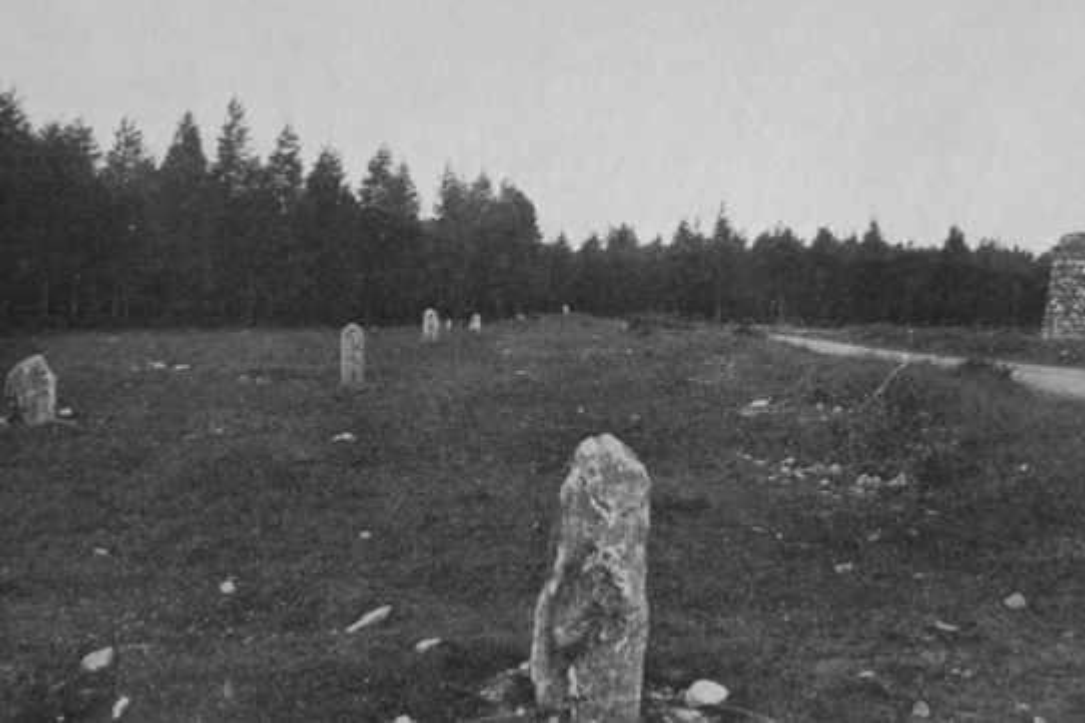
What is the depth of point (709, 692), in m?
7.08
